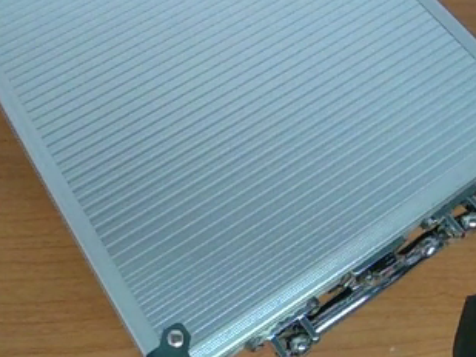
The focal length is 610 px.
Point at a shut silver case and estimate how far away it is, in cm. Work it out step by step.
Pixel: (244, 111)
Endpoints: (64, 217), (440, 3)
Apparent span = sqrt((440 - 64)^2 + (217 - 3)^2) = 433 px
True span ≈ 20.1 cm
Distance = focal length * true span / apparent span = 610 * 20.1 / 433 = 28.3 cm
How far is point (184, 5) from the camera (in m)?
0.291
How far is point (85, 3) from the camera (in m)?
0.291
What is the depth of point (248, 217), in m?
0.246
